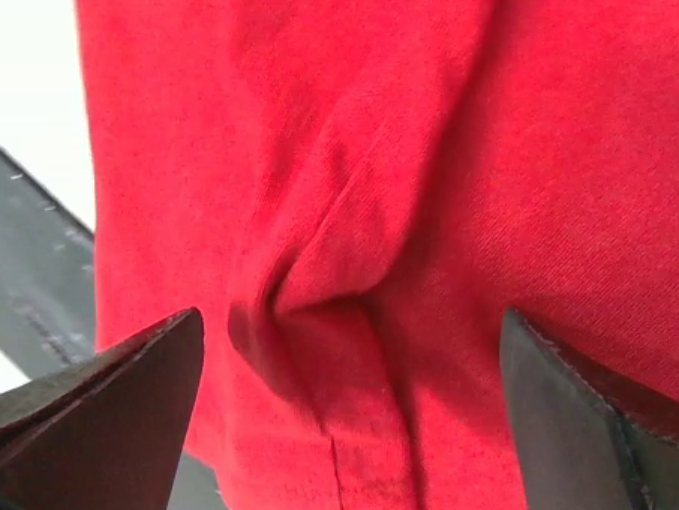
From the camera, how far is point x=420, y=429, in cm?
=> It's about 16.4 cm away.
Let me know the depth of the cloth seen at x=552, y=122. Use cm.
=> 12.0 cm from the camera.
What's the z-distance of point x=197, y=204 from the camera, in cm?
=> Looks like 17.6 cm.
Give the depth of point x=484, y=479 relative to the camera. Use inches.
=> Estimated at 6.3 in.
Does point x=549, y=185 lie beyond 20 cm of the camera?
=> Nope
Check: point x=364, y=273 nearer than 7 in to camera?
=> Yep
